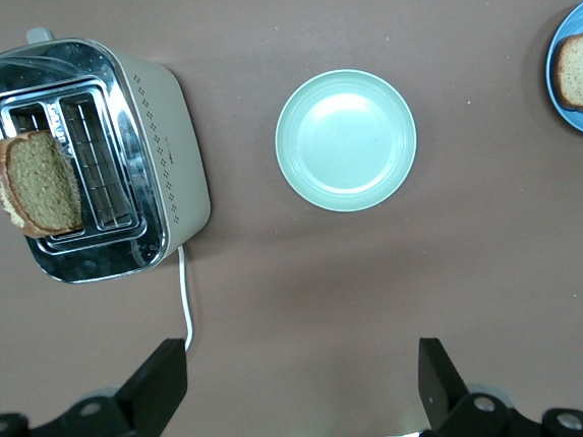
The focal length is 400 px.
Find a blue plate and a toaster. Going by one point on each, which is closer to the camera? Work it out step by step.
Blue plate: at (347, 129), depth ≈ 56.9 cm
Toaster: at (112, 106), depth ≈ 39.2 cm
Compare the depths: 39.2 < 56.9
Answer: toaster
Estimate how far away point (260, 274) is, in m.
0.614
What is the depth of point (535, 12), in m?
0.549
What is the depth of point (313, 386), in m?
0.648
